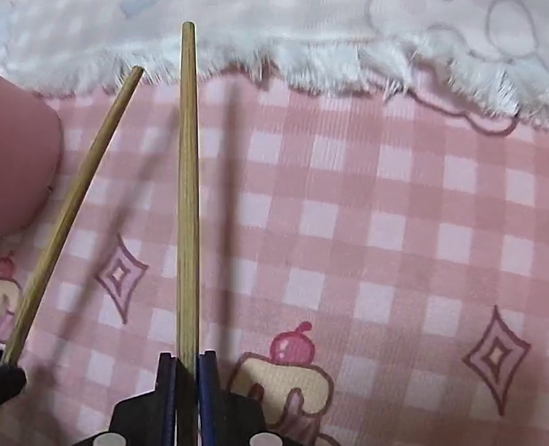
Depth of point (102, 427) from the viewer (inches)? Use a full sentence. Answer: The z-distance from the camera to point (102, 427) is 5.6 in.
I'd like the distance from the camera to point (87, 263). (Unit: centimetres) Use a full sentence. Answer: The range from the camera to point (87, 263) is 16.3 cm.
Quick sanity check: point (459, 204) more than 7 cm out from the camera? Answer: Yes.
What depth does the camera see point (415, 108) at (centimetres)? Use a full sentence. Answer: In this image, the depth of point (415, 108) is roughly 14.7 cm.
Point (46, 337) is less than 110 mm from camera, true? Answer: No.
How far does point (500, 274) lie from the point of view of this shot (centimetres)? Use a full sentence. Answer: The estimated depth of point (500, 274) from the camera is 12.7 cm.
